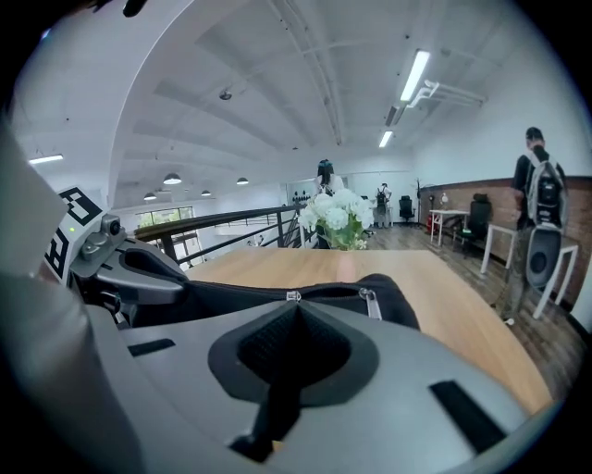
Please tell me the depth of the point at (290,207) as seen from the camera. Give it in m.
2.197

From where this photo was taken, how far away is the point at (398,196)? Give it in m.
4.378

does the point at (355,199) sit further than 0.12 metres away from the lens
Yes

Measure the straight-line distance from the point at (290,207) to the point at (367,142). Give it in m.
4.764

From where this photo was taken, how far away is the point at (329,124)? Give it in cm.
347.5

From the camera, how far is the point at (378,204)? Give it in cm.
442.6

